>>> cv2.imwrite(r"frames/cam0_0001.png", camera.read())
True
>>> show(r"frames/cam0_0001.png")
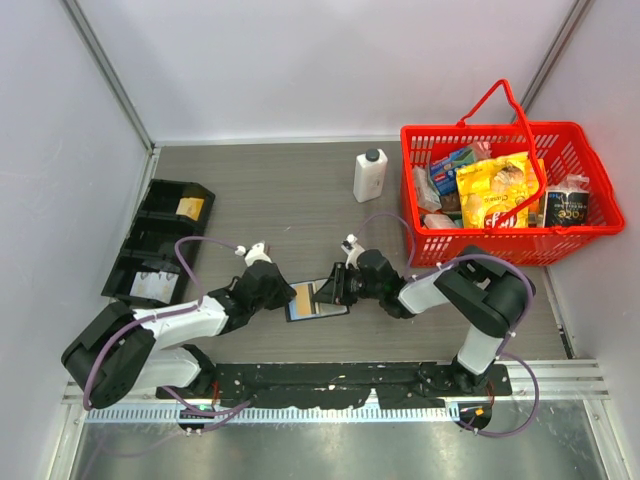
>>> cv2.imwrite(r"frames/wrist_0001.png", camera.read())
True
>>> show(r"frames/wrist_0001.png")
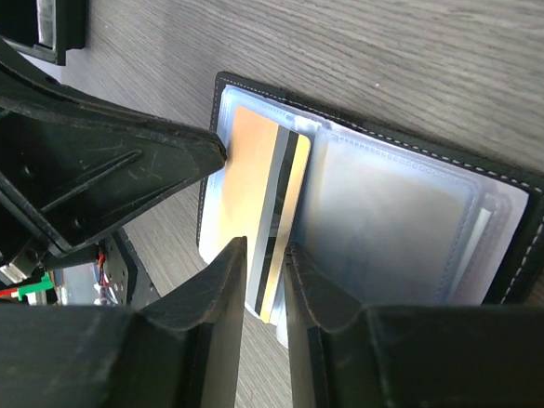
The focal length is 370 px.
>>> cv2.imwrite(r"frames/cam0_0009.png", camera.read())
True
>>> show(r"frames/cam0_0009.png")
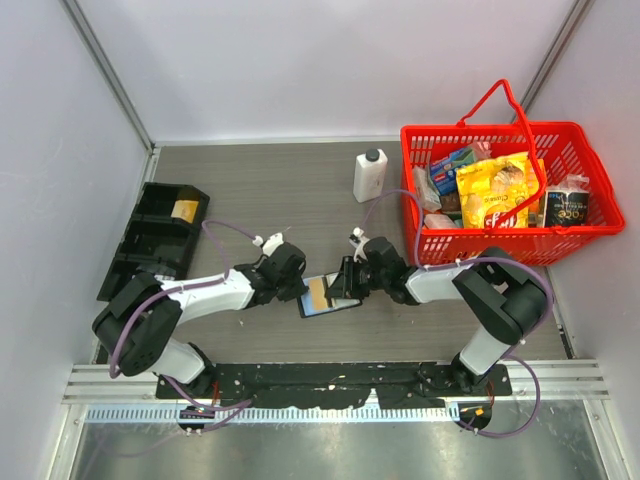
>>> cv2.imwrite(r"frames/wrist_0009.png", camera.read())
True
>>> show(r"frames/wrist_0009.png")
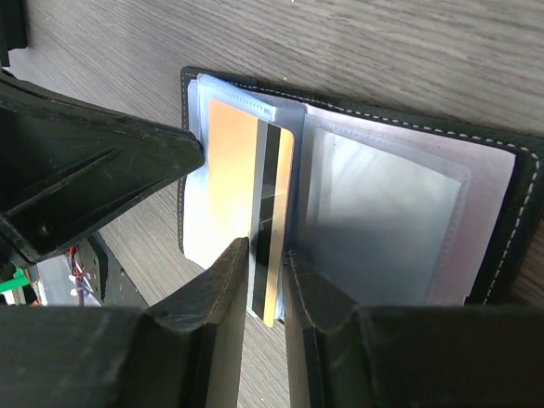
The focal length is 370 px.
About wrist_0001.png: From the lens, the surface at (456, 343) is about 0.033 meters away.
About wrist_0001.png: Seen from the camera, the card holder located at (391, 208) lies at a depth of 0.110 meters.
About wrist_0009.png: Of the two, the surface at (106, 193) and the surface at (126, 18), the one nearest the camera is the surface at (106, 193).
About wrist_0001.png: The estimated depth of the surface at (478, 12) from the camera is 0.091 meters.
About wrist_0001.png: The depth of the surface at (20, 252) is 0.148 meters.
